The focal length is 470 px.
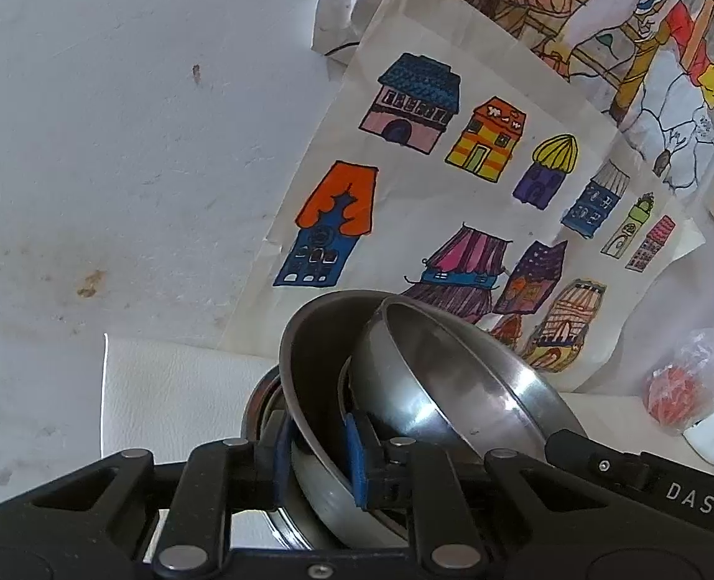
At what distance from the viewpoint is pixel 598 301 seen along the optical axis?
1.250 ft

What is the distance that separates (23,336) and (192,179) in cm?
14.1

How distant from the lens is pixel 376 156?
0.233 metres

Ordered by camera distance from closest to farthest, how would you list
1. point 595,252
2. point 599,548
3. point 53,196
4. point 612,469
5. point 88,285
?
point 599,548, point 612,469, point 53,196, point 88,285, point 595,252

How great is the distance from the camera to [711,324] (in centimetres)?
50.9

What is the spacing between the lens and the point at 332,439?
15.5cm

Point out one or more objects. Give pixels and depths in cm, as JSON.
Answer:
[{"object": "smaller inner bowl", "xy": [465, 375], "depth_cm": 22.8}, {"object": "white wall", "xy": [5, 132], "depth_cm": 15.9}, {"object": "outer steel bowl", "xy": [316, 356], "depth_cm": 17.7}]

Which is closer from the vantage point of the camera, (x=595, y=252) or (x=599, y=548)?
(x=599, y=548)

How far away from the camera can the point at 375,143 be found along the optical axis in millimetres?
228

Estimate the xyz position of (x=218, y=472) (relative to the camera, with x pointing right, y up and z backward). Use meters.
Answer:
(-0.027, -0.036, -0.083)

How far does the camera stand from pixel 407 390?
0.156m

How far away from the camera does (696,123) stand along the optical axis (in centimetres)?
29.6

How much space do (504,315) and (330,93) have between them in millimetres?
210

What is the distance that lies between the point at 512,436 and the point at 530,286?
0.141 m

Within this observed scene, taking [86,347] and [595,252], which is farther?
[595,252]

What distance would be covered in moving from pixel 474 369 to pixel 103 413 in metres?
0.185

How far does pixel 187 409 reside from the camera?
218 mm

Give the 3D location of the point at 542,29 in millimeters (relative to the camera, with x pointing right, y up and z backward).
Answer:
(106, 146, -216)
